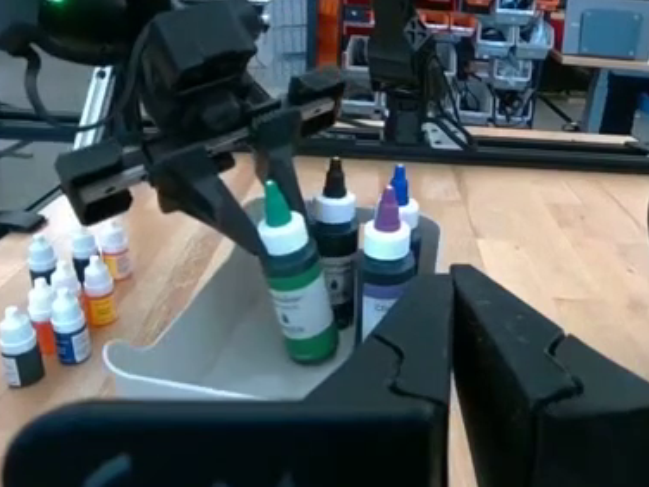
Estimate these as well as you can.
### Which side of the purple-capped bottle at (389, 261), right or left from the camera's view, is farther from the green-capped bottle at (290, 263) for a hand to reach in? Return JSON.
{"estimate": "right"}

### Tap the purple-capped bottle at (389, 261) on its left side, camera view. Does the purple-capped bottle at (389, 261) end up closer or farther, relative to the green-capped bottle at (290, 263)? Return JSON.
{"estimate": "farther"}

